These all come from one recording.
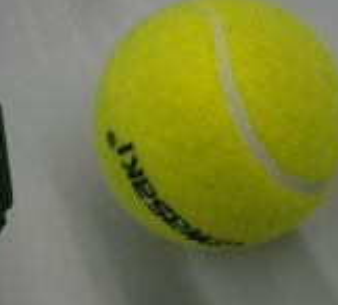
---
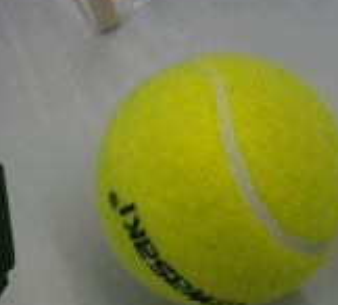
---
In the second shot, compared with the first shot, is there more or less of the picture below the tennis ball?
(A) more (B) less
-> (B)
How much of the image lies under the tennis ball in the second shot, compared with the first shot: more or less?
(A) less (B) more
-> (A)
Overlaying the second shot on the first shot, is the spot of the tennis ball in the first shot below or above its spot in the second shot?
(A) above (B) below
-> (A)
